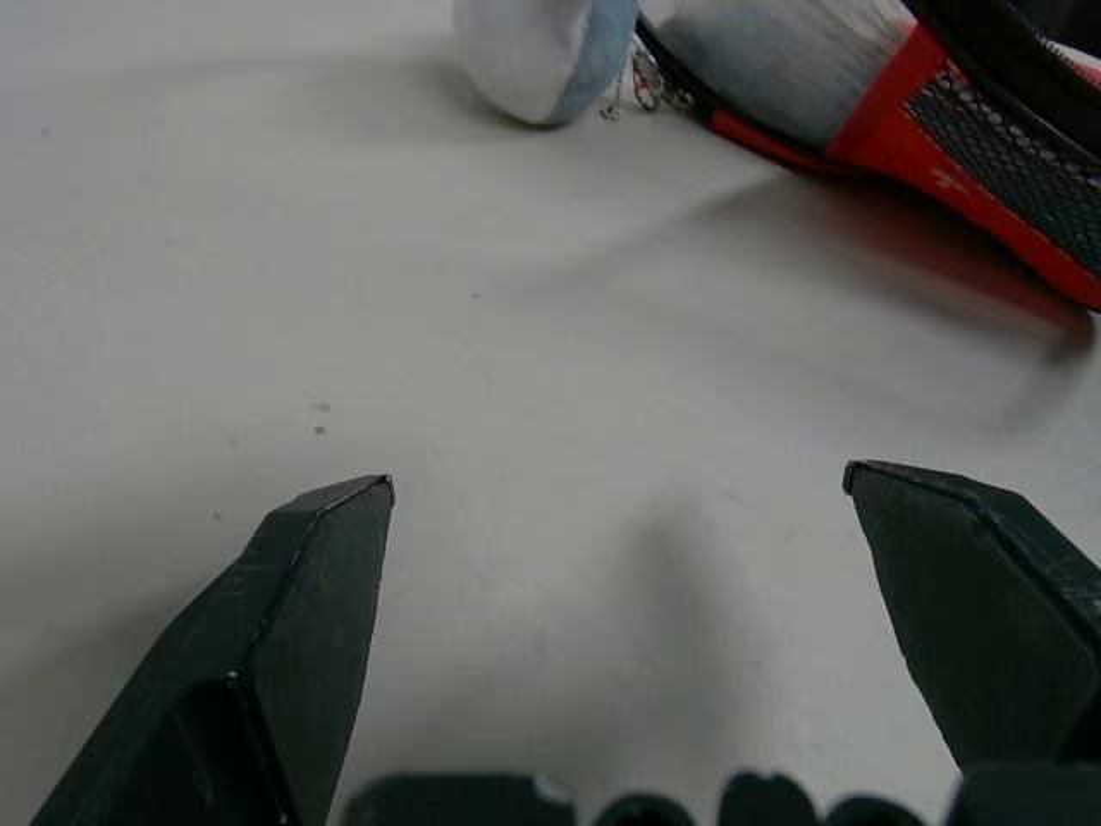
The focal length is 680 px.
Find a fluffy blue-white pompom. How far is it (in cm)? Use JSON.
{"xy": [544, 59], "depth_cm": 22.2}
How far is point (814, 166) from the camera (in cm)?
26.5
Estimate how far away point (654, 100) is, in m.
0.287
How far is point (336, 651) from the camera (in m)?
0.076
